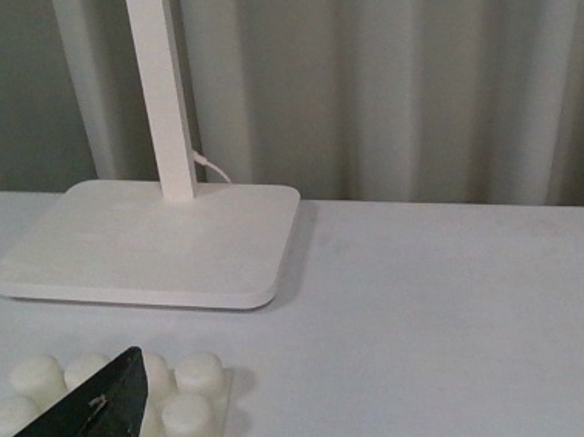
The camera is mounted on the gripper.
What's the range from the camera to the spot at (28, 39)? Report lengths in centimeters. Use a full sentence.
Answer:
From where the picture was taken, the spot at (28, 39) is about 60.1 cm away.
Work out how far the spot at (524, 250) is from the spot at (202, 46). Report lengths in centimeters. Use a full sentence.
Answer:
In the real scene, the spot at (524, 250) and the spot at (202, 46) are separated by 32.2 cm, point to point.
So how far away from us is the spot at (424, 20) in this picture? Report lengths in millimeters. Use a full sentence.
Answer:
The distance between the lens and the spot at (424, 20) is 522 mm.
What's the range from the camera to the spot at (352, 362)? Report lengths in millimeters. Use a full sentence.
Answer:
From the viewpoint of this photo, the spot at (352, 362) is 377 mm away.
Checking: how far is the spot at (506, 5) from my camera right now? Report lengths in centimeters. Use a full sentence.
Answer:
Measured from the camera, the spot at (506, 5) is 51.5 cm away.
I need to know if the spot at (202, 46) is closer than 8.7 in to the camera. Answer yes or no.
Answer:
No
